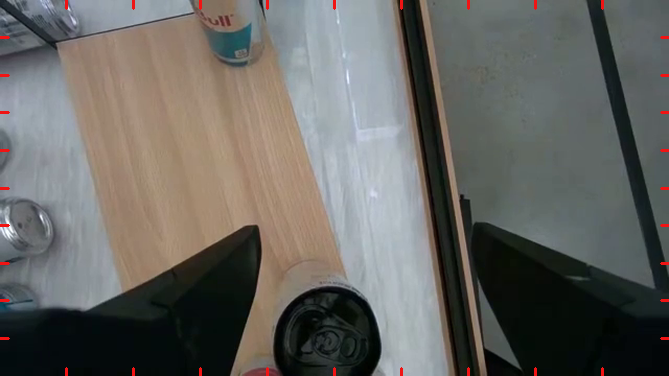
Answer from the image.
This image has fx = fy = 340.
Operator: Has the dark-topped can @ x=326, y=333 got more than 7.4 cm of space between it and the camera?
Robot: Yes
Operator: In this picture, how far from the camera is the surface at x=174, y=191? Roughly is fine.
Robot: 32 cm
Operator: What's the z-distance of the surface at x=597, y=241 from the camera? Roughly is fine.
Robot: 133 cm
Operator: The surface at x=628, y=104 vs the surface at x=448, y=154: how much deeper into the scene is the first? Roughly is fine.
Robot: 101 cm
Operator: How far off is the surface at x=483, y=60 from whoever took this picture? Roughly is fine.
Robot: 135 cm
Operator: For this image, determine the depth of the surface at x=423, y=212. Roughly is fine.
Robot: 39 cm
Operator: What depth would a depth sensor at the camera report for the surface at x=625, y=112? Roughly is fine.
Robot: 140 cm
